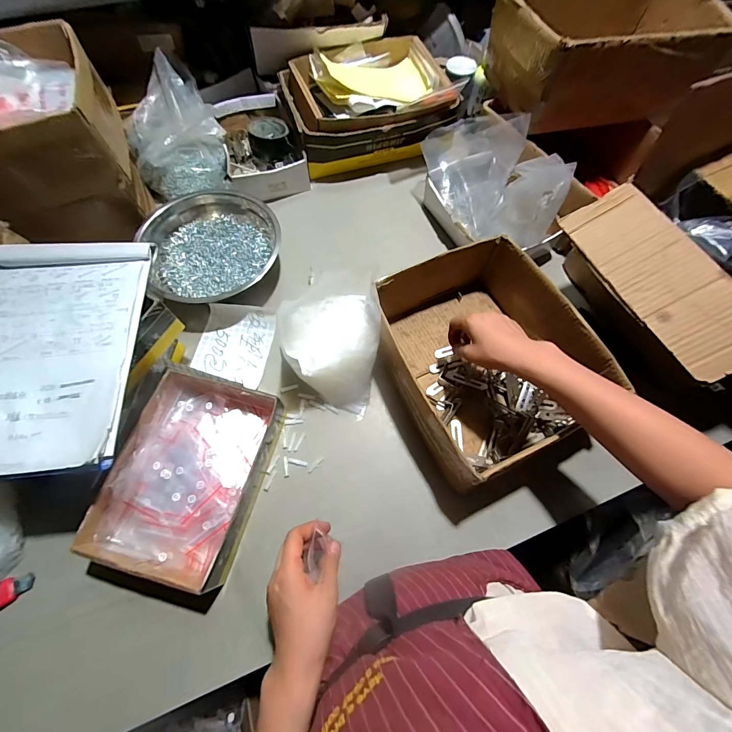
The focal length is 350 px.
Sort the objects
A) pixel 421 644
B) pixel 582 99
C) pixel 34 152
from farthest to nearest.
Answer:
pixel 582 99, pixel 34 152, pixel 421 644

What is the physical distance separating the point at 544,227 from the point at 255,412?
0.58 metres

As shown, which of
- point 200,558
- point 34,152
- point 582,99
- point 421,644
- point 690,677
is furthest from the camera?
point 582,99

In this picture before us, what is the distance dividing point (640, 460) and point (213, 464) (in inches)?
20.11

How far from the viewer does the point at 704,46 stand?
1.821 feet

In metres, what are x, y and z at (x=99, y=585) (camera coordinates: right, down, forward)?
(-0.362, 0.297, 0.472)

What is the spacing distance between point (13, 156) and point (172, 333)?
0.35 metres

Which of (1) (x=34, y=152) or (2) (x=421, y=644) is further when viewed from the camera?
(1) (x=34, y=152)

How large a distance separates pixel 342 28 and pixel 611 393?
0.87 meters

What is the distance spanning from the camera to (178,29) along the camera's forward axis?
0.74 metres

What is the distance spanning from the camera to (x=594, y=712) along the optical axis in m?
0.18

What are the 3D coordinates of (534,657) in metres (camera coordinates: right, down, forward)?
(0.102, 0.177, 0.211)

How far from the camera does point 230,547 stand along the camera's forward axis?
0.44 m

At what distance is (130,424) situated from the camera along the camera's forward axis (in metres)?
0.48

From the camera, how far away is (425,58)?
0.75 m

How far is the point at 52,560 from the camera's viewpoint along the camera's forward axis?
498mm

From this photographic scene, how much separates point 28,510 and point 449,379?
65.8cm

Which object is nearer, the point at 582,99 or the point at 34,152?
the point at 34,152

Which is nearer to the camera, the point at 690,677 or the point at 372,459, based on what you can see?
the point at 690,677

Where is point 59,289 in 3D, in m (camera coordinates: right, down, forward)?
(-0.405, -0.102, 0.460)

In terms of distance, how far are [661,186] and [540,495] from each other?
52.4cm

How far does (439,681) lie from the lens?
213 mm

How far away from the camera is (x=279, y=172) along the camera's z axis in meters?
0.71
